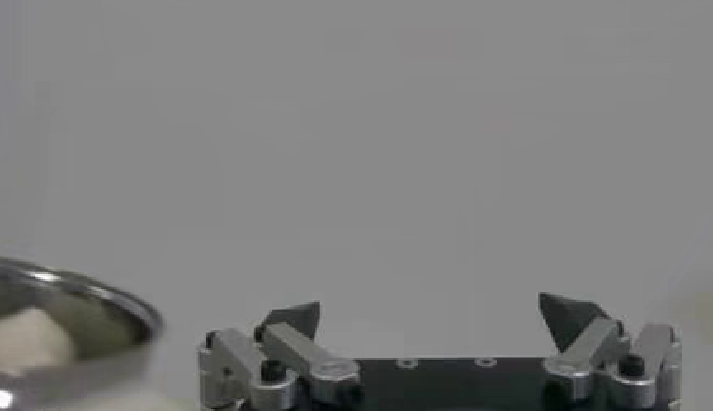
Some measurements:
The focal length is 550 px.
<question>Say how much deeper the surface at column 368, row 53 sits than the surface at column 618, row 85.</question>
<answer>The gap is 10.4 cm.</answer>
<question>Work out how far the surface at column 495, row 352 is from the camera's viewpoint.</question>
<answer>56.8 cm.</answer>
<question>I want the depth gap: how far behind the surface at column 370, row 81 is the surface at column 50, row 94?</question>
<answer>Around 16.3 cm deeper.</answer>
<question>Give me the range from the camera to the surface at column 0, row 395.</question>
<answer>Around 28.9 cm.</answer>
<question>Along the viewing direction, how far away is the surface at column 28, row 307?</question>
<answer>Its depth is about 50.8 cm.</answer>
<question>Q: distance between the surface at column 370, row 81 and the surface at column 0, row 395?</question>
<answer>About 47.3 cm.</answer>
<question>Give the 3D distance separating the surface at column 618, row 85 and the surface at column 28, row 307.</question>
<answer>I'd say 60.5 cm.</answer>
